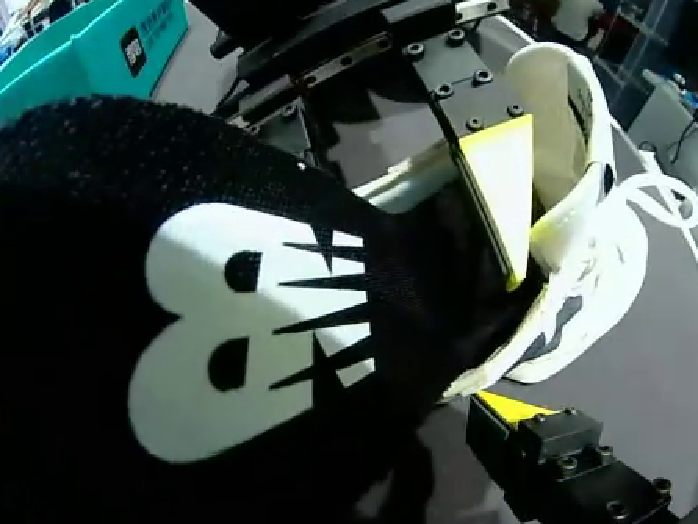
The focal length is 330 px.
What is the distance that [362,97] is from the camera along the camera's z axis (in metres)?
0.305

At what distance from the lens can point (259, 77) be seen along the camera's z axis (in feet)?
0.351

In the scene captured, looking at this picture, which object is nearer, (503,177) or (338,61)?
(503,177)

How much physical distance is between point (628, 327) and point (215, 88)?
1.547ft

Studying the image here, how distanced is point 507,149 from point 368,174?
180 millimetres

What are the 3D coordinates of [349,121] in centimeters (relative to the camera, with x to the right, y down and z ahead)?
(0.0, -12.9, 28.6)

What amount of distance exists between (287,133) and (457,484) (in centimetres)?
19.4

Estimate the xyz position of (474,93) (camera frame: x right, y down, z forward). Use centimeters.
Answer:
(3.7, -5.1, 8.5)

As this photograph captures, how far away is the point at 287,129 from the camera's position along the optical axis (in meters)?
0.109

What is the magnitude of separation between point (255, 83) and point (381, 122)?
0.647 feet

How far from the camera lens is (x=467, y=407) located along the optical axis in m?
0.171

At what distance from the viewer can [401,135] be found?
0.910 feet

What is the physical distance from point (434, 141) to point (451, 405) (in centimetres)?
21.8

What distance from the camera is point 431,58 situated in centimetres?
9.0

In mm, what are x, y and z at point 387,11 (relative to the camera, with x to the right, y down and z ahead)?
(11, -83, 86)

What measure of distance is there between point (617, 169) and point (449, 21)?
1.108 ft

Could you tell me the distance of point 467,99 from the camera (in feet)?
0.280

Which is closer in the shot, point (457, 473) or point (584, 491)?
point (584, 491)

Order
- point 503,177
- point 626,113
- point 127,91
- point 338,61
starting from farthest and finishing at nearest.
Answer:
point 626,113, point 127,91, point 338,61, point 503,177

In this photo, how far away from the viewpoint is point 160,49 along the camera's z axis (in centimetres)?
33.6

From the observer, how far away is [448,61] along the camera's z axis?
89mm

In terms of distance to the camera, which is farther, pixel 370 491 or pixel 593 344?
pixel 593 344

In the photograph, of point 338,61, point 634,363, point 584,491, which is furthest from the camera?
point 634,363
